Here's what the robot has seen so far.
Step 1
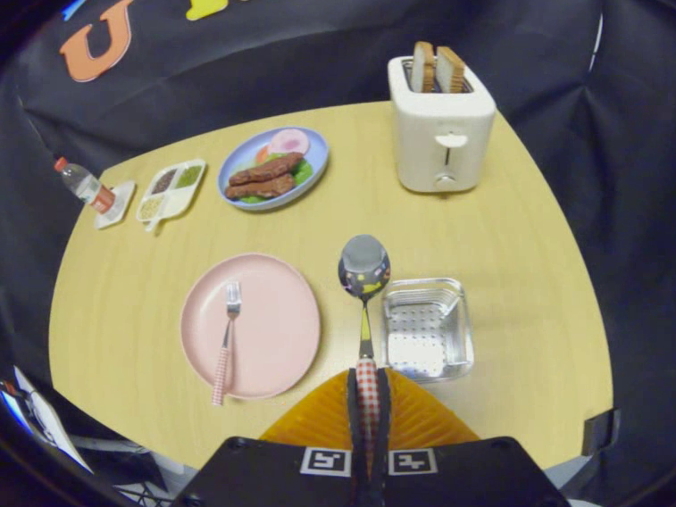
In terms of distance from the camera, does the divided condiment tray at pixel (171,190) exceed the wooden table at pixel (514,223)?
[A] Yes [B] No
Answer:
[A]
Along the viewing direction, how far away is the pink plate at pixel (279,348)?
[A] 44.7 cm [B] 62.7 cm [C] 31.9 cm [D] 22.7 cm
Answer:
[C]
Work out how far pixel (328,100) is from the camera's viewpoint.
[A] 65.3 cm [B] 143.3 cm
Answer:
[A]
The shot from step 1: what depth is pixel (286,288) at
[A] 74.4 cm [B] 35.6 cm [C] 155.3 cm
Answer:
[B]
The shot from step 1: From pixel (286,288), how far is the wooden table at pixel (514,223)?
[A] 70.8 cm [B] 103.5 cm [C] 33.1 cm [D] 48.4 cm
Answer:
[C]
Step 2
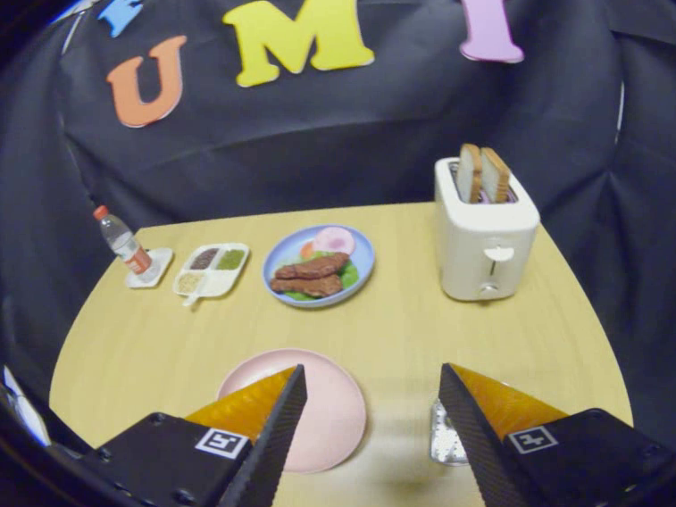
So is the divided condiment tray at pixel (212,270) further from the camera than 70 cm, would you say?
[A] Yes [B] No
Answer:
[B]
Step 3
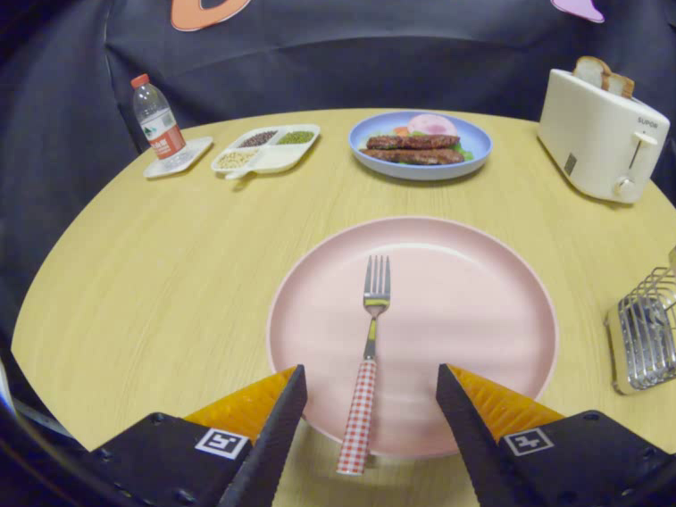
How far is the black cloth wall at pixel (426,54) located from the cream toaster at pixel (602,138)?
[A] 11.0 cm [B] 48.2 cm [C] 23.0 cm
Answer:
[B]
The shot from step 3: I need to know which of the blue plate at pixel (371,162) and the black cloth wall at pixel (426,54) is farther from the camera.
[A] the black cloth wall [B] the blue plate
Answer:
[A]
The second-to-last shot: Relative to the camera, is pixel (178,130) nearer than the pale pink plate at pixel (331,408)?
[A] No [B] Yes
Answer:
[A]
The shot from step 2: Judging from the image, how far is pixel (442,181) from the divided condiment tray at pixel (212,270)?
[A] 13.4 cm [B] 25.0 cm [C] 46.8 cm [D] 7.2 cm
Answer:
[C]
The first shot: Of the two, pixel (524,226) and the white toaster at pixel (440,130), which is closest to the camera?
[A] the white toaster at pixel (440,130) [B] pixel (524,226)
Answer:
[A]
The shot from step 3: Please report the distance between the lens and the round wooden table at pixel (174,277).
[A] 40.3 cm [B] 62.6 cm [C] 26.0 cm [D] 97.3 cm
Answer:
[C]
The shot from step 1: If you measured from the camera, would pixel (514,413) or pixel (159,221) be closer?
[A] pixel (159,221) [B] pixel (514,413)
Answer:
[B]
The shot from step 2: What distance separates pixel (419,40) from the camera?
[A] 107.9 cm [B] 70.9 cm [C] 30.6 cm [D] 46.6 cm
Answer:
[D]
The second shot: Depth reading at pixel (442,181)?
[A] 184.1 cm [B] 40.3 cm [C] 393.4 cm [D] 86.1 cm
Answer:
[B]
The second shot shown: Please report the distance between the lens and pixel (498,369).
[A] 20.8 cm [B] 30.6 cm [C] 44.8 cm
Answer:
[B]
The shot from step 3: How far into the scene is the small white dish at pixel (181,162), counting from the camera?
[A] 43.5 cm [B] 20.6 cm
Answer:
[A]
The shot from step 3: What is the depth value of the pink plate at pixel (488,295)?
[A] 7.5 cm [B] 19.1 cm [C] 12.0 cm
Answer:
[B]
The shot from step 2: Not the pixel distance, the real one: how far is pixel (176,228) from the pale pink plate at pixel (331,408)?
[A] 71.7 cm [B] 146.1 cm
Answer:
[A]
